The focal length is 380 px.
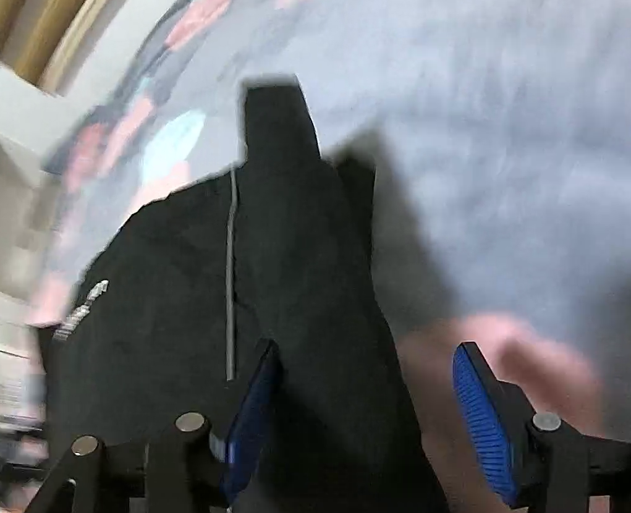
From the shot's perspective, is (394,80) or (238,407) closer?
(238,407)

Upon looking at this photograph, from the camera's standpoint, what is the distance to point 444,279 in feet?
0.639

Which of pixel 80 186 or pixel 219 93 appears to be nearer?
pixel 219 93

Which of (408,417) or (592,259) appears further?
(592,259)

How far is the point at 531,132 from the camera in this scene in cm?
18.7

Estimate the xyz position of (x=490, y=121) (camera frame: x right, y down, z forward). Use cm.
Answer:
(10.6, -8.4, 20.7)

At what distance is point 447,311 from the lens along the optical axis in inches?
7.33

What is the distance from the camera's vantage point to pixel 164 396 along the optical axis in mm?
170

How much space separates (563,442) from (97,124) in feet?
4.247

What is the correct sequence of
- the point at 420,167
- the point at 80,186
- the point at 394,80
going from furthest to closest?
the point at 80,186 > the point at 394,80 > the point at 420,167

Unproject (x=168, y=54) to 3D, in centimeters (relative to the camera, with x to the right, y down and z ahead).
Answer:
(-36.7, -47.3, 77.3)

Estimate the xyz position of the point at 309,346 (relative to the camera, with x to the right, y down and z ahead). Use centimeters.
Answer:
(-0.2, 3.1, 12.9)

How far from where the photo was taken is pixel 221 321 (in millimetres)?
181

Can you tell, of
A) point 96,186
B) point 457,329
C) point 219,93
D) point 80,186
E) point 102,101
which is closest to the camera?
point 457,329

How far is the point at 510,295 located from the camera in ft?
0.552

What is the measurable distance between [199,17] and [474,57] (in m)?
0.776

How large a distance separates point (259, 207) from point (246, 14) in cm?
59.1

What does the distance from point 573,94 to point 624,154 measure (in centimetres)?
5.3

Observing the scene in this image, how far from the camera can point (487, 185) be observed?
0.646ft

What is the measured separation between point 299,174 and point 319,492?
0.127 m

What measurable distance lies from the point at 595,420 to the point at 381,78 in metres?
0.283

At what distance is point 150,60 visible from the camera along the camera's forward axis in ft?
2.785

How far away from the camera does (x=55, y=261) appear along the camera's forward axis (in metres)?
0.783
